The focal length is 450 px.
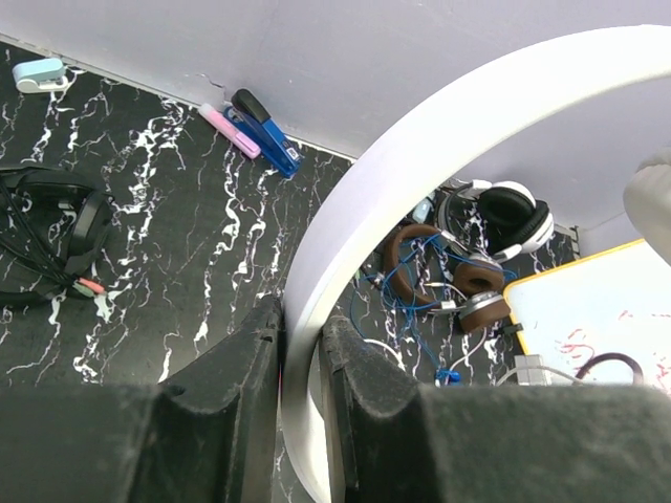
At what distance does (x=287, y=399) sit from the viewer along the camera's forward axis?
0.412ft

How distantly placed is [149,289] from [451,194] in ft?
1.811

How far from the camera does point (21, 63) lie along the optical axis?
2.037 ft

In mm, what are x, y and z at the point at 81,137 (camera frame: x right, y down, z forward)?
(-360, -161, 617)

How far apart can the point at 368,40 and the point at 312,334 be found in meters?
0.607

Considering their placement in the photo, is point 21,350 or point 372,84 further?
point 372,84

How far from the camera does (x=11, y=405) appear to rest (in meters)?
0.031

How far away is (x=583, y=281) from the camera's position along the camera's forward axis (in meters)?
0.765

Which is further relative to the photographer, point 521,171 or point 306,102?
point 521,171

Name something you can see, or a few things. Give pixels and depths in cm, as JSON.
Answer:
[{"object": "white headphones", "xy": [457, 126], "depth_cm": 9.6}, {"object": "black headphones", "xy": [17, 236], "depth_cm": 53.4}, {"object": "blue stapler", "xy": [263, 130], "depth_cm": 70.6}]

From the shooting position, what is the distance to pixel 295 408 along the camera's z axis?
0.128 m

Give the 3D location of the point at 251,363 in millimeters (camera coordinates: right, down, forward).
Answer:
(-17, 22, 90)

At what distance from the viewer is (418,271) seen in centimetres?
78.2

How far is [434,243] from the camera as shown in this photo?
32.22 inches

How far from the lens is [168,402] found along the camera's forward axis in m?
0.039

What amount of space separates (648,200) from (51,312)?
0.582 meters

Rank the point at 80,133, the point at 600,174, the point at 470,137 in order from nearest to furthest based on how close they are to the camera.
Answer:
the point at 470,137 → the point at 80,133 → the point at 600,174

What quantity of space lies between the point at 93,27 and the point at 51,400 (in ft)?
2.499
